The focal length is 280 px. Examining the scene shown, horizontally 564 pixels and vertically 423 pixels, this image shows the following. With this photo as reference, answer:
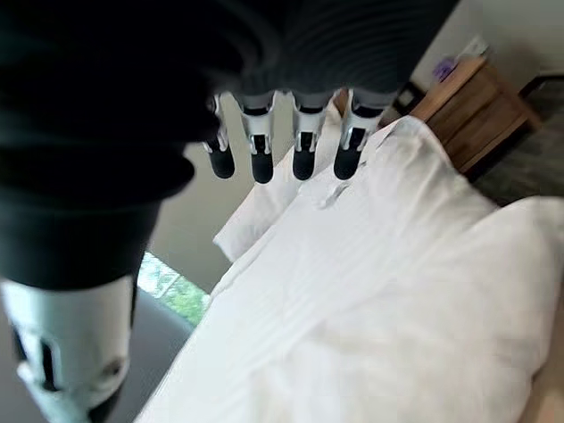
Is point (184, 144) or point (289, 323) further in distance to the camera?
point (289, 323)

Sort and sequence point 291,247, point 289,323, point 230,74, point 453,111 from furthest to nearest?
1. point 453,111
2. point 291,247
3. point 289,323
4. point 230,74

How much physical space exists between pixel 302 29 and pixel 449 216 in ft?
1.40

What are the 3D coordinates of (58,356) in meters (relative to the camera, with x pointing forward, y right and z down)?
(0.057, -0.048, 0.031)

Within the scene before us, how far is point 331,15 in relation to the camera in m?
0.07

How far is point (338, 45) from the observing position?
72 mm

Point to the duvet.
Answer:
(373, 301)

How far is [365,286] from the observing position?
453 millimetres

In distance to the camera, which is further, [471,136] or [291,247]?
[471,136]

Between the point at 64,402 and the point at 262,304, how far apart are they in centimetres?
70.2

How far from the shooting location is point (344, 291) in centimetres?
48.8

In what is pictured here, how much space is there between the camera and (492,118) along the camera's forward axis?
3.968 feet

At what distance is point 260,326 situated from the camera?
0.66 metres

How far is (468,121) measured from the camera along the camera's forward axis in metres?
1.22

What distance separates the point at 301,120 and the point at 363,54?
8.0 centimetres

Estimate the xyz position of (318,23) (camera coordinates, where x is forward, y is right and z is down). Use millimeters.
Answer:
(66, 8, -42)

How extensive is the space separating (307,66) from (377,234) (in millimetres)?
489

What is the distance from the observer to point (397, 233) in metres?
0.48
